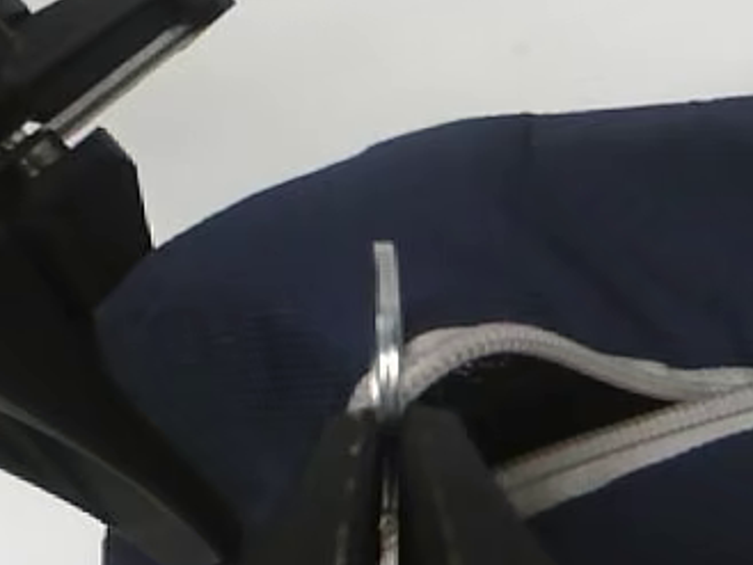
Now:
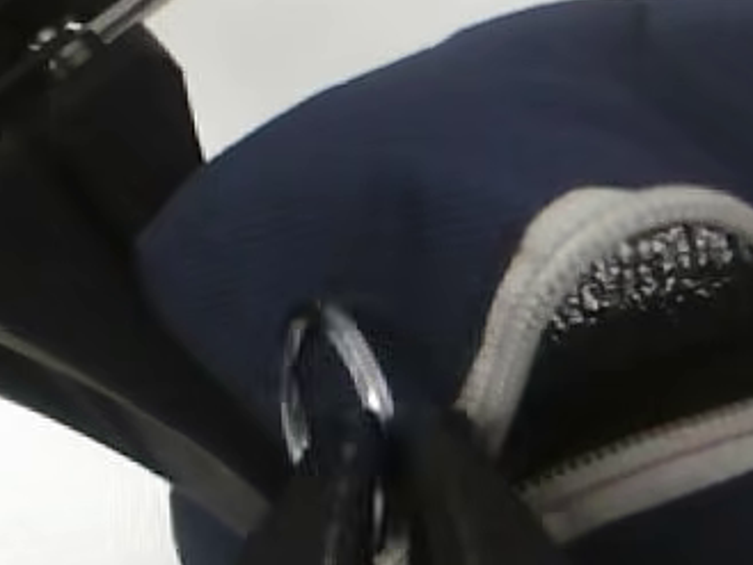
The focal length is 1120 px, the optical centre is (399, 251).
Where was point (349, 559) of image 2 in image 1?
on the gripper
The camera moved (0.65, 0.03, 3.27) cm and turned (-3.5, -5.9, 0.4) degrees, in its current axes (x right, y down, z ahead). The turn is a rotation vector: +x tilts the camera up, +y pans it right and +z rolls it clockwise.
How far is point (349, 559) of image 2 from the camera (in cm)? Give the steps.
Match in image 1: it moves with the camera, so can't triangulate
Depth: about 8.7 cm
